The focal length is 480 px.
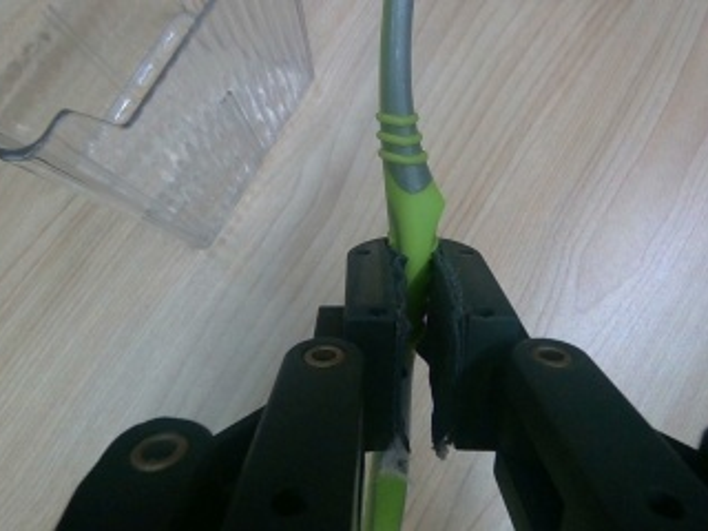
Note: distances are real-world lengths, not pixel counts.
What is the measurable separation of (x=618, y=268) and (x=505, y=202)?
53mm

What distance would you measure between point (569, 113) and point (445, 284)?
159mm

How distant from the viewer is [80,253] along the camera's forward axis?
0.216 meters

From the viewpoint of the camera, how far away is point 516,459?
74mm

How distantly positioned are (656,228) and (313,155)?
14.8cm

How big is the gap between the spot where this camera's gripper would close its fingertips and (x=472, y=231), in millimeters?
98

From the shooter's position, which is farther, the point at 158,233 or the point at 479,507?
the point at 158,233

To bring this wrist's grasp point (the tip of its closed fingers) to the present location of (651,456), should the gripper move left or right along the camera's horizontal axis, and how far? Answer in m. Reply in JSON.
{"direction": "right", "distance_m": 0.021}

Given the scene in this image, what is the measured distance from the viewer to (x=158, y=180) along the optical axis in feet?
0.504

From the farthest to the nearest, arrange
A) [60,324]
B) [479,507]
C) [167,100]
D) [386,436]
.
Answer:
[60,324], [479,507], [167,100], [386,436]

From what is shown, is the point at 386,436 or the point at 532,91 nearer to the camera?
the point at 386,436

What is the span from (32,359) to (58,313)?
0.022 meters

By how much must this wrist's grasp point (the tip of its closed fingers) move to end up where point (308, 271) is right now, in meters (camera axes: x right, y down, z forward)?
(-0.031, -0.005, 0.091)

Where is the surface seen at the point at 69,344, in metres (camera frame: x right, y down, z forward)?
(-0.122, 0.034, 0.208)

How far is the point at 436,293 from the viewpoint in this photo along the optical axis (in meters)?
0.095

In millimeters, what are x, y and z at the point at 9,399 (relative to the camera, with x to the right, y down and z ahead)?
(-146, 57, 205)

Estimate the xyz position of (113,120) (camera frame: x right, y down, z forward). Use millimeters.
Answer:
(-112, -68, 226)

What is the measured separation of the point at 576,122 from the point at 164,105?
167mm

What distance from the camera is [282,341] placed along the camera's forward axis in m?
0.199

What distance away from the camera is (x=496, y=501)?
17.8 cm

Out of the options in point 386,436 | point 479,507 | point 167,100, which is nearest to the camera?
point 386,436

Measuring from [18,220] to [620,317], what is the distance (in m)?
0.265

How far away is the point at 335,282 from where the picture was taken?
20.2 centimetres

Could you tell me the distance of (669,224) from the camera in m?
0.194

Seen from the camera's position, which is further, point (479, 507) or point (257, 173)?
point (257, 173)

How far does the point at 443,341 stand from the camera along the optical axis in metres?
0.087

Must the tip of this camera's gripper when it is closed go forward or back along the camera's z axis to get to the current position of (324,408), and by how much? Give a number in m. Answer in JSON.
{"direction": "back", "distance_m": 0.051}
